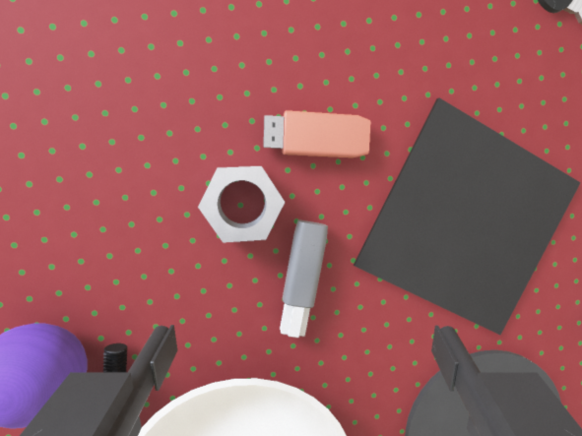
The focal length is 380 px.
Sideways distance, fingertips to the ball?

Left 10.2 centimetres.

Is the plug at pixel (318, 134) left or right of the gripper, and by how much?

Right 0.6 centimetres.

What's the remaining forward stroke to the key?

Approximately 10.6 centimetres.

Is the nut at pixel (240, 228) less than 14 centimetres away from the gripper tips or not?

Yes.

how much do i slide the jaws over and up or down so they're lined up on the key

Right 13.1 centimetres / up 12.0 centimetres.

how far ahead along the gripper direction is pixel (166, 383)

Approximately 3.7 centimetres.

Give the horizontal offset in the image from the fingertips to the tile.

Right 8.4 centimetres.

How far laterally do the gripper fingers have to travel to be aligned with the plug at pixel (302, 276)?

Left 0.1 centimetres.

